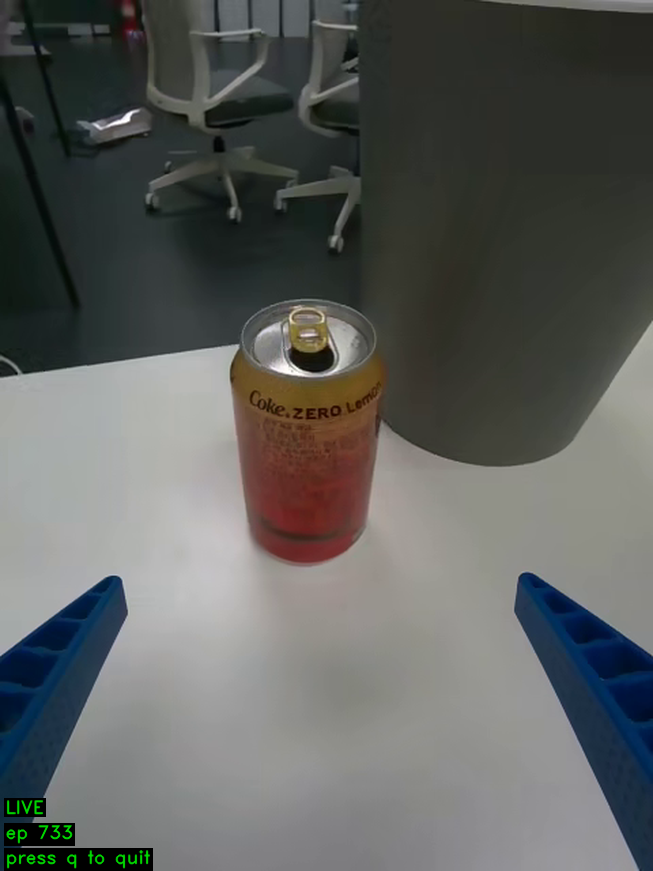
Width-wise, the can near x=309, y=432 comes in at 6 cm.
